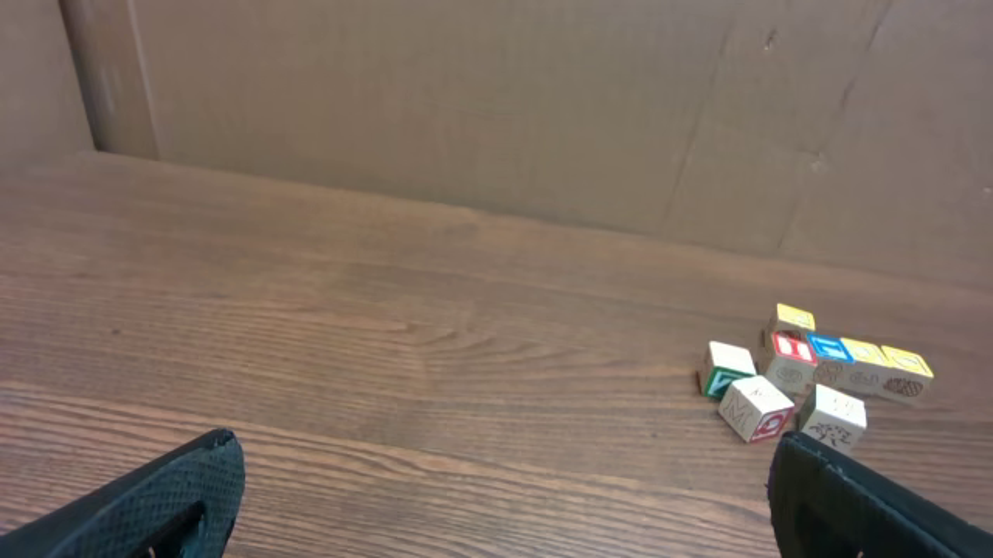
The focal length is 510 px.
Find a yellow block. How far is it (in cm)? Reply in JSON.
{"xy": [908, 361], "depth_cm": 39.6}
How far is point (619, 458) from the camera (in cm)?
31.4
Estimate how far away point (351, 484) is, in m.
0.275
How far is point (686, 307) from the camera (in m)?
0.484
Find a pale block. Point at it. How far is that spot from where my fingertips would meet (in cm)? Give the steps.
Where the fingertips would meet: at (493, 458), depth ≈ 9.5 cm
Pale block: at (730, 365), depth ≈ 36.3 cm
Forward = object depth - fingertip depth = 36.3 - 9.5 = 26.8 cm
Right of the fingertips ≈ 16.9 cm
Down from the fingertips ≈ 2.7 cm
Total distance = sqrt(forward^2 + right^2 + down^2) = sqrt(26.8^2 + 16.9^2 + 2.7^2) = 31.8 cm
